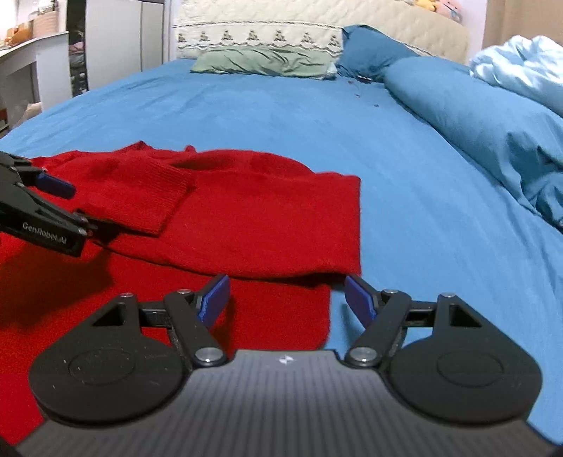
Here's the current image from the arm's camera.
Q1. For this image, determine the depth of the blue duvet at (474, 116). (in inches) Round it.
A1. 14 in

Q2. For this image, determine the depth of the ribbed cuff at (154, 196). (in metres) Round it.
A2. 0.23 m

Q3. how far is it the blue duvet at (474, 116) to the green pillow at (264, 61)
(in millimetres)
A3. 913 mm

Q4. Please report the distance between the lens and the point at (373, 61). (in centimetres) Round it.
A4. 108 cm

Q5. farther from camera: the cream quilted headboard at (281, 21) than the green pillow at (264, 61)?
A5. yes

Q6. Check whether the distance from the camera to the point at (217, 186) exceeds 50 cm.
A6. no

